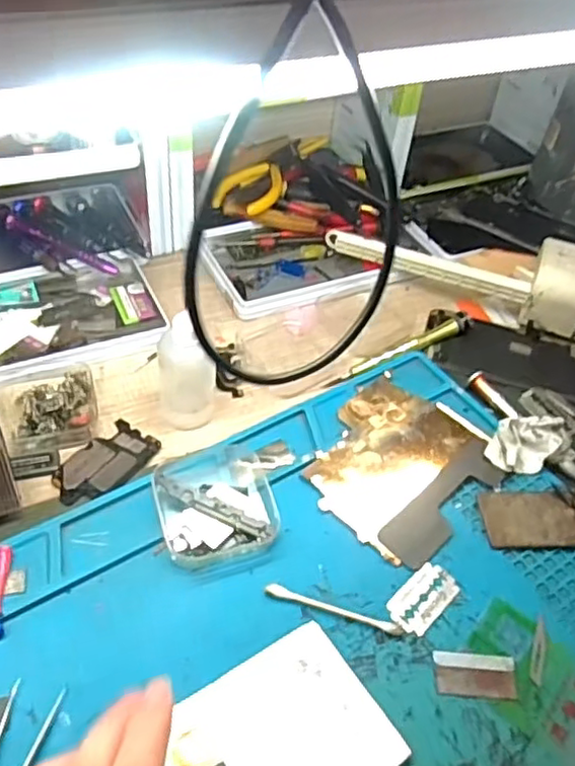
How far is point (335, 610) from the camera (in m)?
0.336
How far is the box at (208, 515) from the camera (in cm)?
36.9
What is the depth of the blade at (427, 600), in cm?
34.8
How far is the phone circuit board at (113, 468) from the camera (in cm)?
39.5
